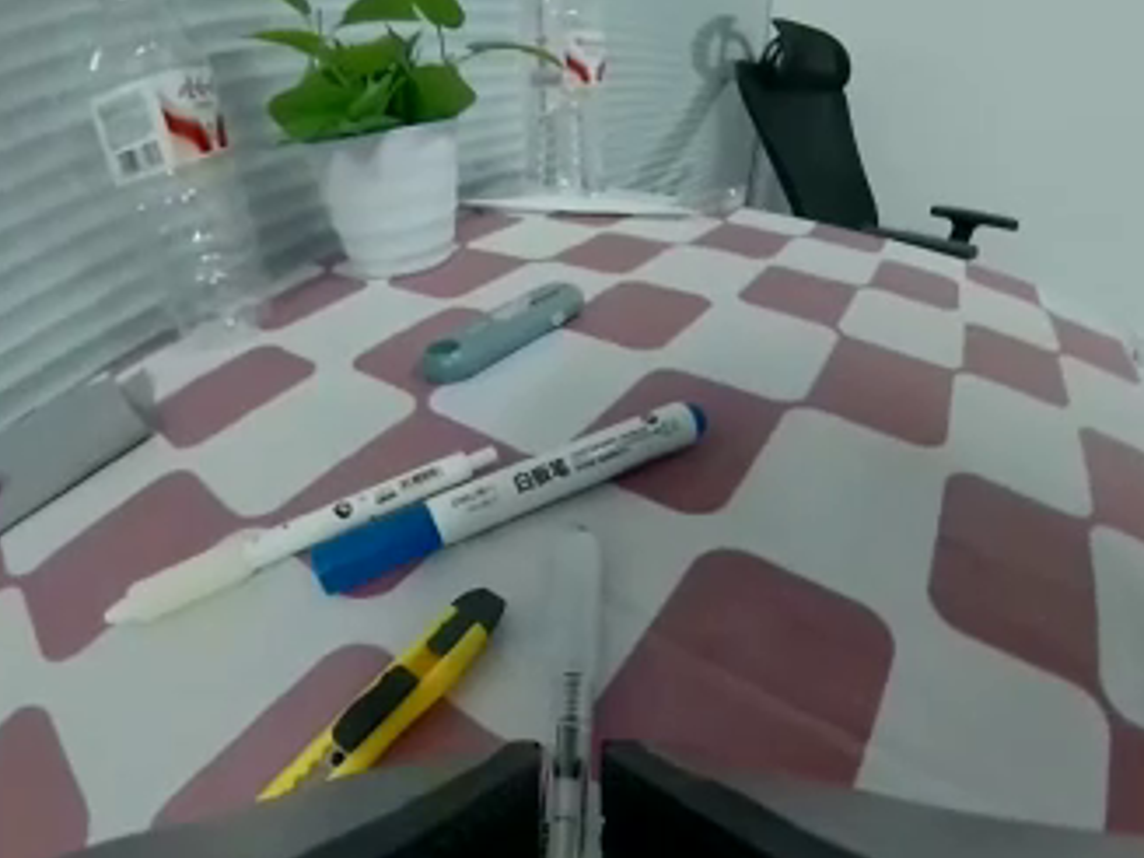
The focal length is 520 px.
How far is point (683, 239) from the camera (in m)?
0.392
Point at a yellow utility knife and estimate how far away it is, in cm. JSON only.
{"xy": [460, 639], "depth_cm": 13.2}
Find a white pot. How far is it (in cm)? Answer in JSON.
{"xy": [390, 183], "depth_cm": 29.9}
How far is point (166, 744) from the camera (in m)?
0.116
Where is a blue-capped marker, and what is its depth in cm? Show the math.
Location: (606, 453)
Opposite edges: (319, 573), (702, 410)
Apparent size = √((702 - 319)² + (573 - 410)²) = 416 px
Physical size ≈ 14.2 cm
Distance from the camera = focal length · physical size / apparent size = 520 · 14.2 / 416 = 17.8 cm
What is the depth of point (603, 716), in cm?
12.6
